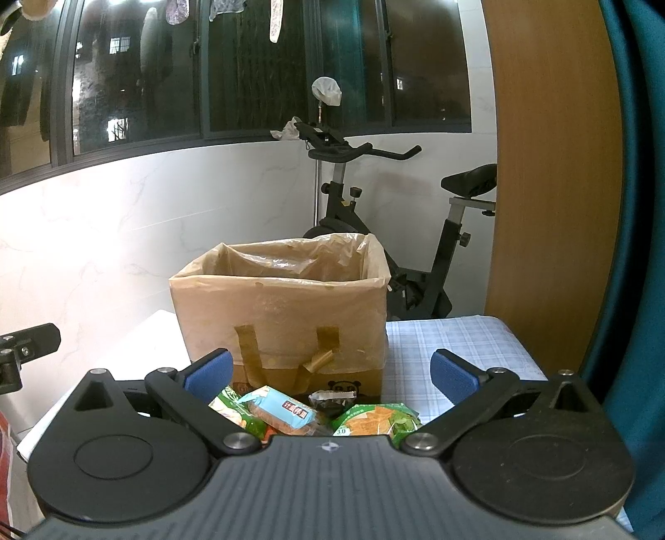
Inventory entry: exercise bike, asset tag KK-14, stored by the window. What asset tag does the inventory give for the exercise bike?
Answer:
The exercise bike's asset tag is KK-14.
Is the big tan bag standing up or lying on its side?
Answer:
Standing upright
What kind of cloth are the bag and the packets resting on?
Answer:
A pale checked cloth
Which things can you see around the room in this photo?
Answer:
There is a large tan bag, some colourful packets, an exercise bike, windows, a blue-green curtain and part of a robot gripper.
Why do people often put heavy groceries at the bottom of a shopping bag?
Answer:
Heavy items go at the bottom so they don't crush the lighter, softer ones.
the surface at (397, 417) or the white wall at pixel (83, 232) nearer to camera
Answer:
The surface at (397, 417)
